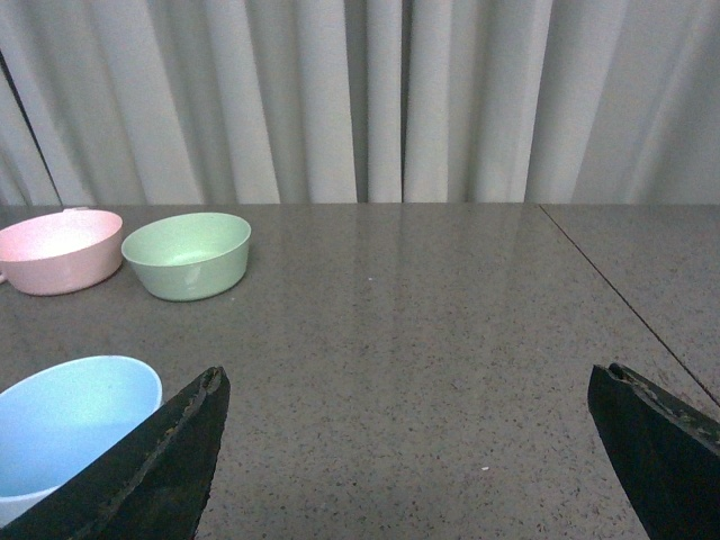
Of point (407, 408) and point (702, 255), the one with the larger depth is point (702, 255).
The range from the camera to point (647, 326) is 37.7cm.
In this image, the depth of point (3, 108) is roughly 55.8cm.
Point (647, 326) and point (3, 108) are 75.8cm apart.
